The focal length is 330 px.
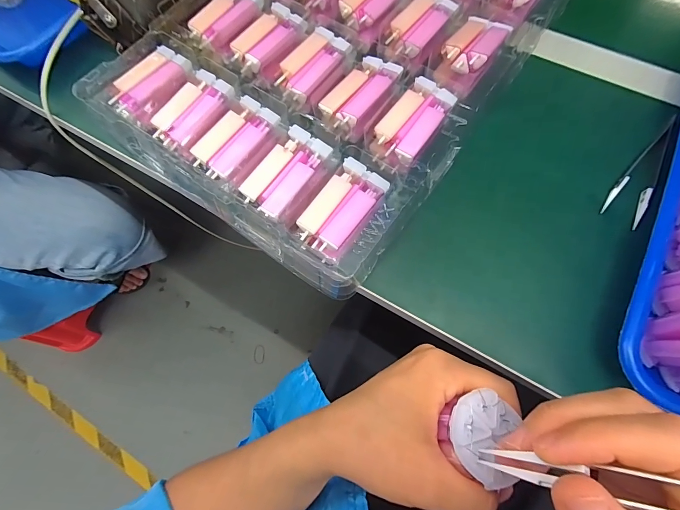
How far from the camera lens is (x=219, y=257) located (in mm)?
1040

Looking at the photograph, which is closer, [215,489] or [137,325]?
[215,489]

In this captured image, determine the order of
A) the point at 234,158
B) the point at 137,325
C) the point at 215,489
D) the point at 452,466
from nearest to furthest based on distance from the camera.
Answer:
the point at 452,466
the point at 215,489
the point at 234,158
the point at 137,325

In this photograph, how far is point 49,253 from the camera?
0.534 m

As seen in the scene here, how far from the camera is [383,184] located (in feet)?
0.809

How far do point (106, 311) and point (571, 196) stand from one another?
1172 millimetres

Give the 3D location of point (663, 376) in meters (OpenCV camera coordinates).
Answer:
(0.222, 0.083, 0.227)

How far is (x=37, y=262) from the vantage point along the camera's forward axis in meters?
0.534

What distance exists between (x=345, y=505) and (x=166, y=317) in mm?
985

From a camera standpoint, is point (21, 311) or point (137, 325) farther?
point (137, 325)

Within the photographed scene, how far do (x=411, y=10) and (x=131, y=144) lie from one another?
0.281 metres

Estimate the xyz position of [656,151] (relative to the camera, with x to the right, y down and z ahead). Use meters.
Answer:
(0.271, -0.089, 0.284)

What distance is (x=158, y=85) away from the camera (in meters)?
0.288

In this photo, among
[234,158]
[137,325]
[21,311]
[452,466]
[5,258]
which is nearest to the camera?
[452,466]

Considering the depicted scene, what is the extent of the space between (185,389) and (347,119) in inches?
39.59

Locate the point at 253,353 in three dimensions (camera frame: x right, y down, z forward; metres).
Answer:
(-0.257, 0.292, 0.983)

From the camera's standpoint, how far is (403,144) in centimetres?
26.6

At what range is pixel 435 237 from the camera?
274 mm

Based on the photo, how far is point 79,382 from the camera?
1.039m

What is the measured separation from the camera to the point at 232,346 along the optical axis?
998mm

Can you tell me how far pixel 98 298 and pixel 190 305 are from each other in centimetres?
30.6

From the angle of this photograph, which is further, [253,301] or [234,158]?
[253,301]

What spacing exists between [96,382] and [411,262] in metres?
1.198
